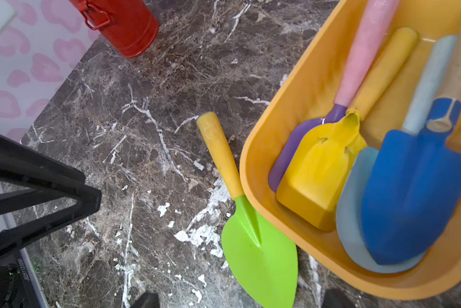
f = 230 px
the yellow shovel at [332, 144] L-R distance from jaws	Right: 8.6 cm
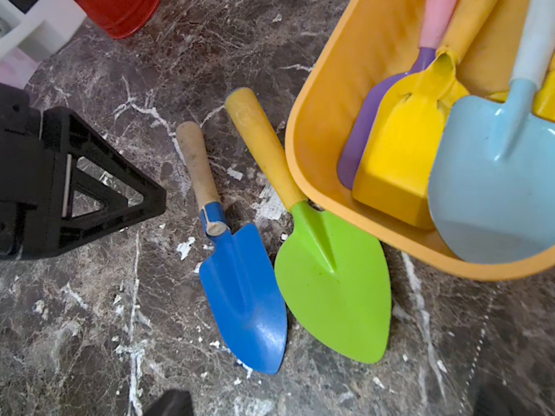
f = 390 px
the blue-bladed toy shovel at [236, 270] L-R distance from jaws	Left: 6.7 cm
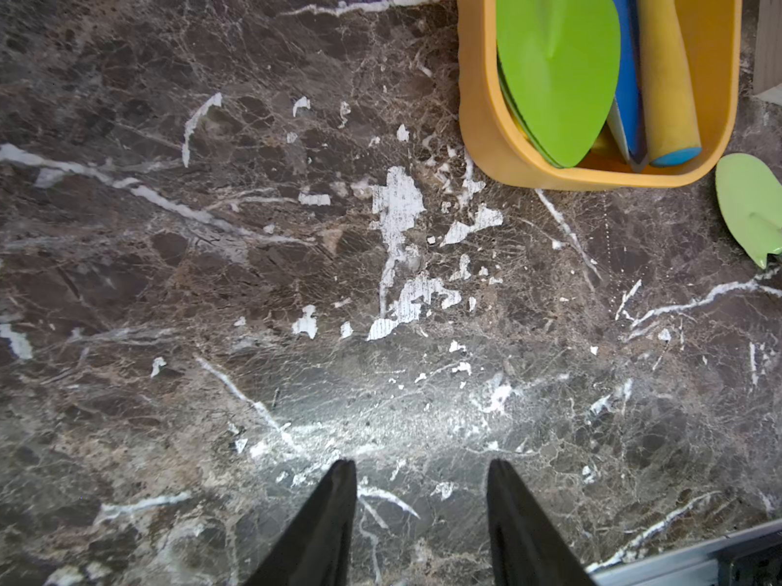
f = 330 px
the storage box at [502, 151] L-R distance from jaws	Right: 4.2 cm
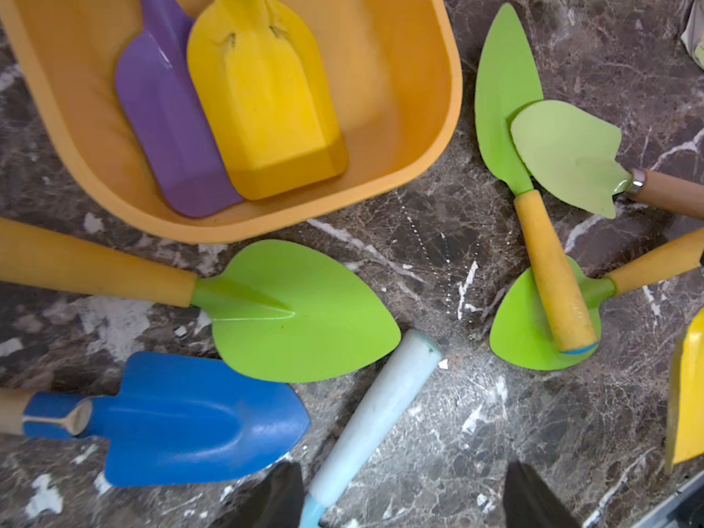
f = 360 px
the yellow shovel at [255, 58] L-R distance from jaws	Left: 7.2 cm
